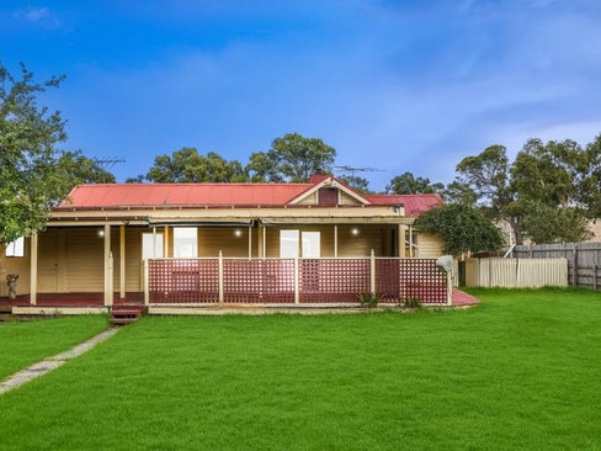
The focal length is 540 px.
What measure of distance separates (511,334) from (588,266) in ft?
40.1

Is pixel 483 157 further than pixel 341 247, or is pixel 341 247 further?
pixel 483 157

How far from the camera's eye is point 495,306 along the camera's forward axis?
1520cm

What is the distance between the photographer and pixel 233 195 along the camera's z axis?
2106 centimetres

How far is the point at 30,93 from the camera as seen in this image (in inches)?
556

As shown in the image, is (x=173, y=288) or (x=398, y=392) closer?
(x=398, y=392)

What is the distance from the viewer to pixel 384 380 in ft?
22.3

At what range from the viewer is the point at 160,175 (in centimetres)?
4292

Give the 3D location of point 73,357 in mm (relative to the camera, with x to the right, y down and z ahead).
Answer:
(-3611, 2105, 8405)

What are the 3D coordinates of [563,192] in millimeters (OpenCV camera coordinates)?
(18408, -2293, 39513)

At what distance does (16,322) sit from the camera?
1293cm

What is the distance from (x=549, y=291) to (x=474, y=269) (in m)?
3.09

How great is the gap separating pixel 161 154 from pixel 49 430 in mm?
40704

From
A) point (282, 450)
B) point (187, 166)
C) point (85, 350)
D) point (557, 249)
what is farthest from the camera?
point (187, 166)

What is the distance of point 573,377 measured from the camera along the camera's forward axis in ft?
22.9

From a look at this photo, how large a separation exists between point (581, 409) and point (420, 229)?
742 inches

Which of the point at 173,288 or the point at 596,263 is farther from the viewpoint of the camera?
the point at 596,263

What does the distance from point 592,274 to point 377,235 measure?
322 inches

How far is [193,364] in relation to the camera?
771cm

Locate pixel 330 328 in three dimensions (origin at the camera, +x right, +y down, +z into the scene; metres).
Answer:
(0.62, 2.13, 11.33)

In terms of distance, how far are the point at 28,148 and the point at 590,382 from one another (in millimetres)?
12998

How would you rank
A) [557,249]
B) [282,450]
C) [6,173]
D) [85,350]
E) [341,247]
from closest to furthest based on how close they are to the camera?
[282,450]
[85,350]
[6,173]
[341,247]
[557,249]

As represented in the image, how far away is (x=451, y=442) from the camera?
4.64 metres
